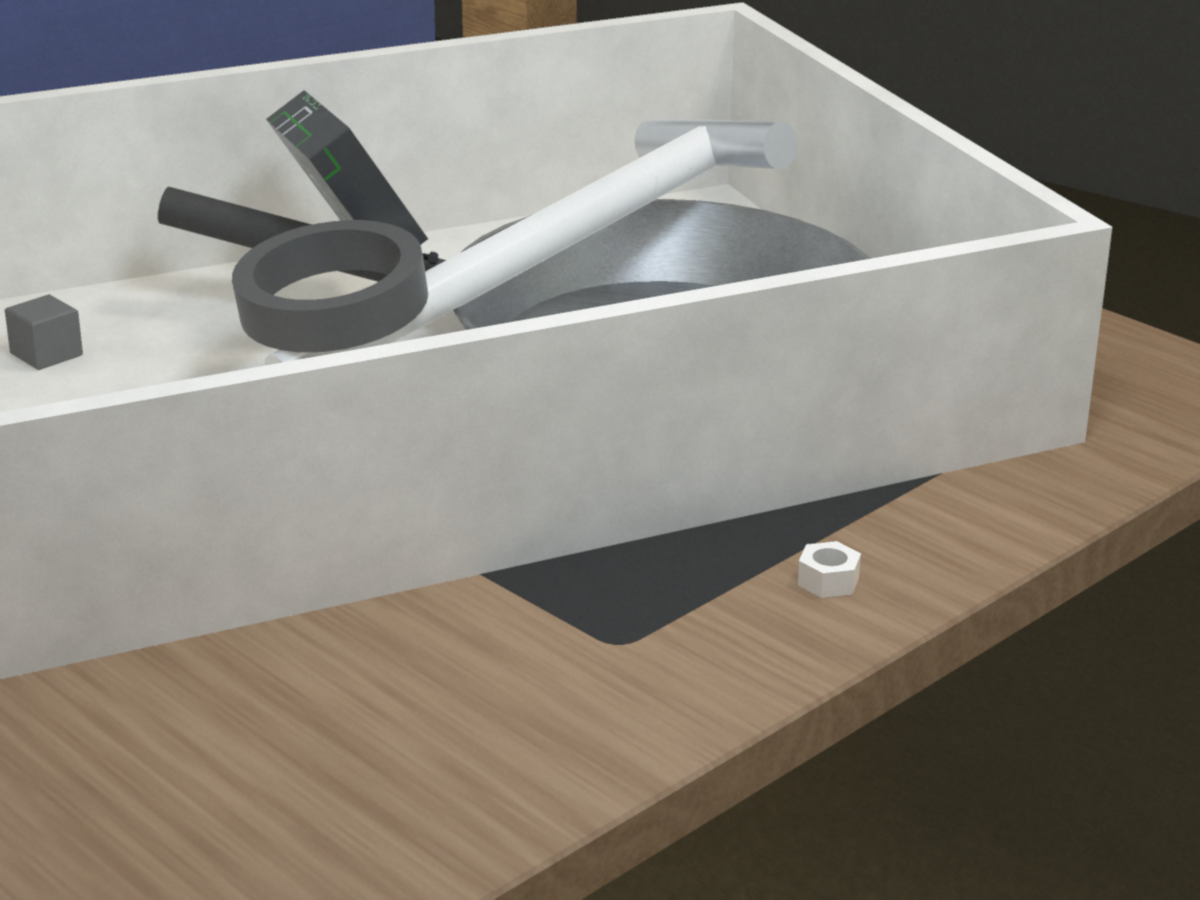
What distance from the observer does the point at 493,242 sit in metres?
1.199

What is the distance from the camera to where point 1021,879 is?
2.103 metres

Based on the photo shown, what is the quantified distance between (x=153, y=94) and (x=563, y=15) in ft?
9.373

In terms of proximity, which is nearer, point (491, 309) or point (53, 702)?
point (53, 702)

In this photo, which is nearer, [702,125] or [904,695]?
[904,695]

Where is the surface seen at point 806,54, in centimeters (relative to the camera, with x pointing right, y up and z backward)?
(12.3, 23.6, -133.8)

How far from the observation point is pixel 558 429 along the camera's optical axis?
102.4cm

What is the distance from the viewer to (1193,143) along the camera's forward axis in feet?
11.472

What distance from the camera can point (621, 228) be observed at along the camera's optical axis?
1.320 meters

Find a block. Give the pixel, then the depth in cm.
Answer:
(43, 331), 121.1 cm

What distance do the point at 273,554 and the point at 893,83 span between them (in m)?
2.922

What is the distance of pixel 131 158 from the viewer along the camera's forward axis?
129.5cm

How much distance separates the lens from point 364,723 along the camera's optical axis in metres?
0.937

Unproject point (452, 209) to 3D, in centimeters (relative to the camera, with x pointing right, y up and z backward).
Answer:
(-9.2, 14.9, -139.5)

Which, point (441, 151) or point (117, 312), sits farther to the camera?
point (441, 151)

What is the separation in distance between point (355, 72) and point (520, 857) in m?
0.613

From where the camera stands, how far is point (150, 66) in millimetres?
1527

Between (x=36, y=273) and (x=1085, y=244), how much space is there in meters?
0.599
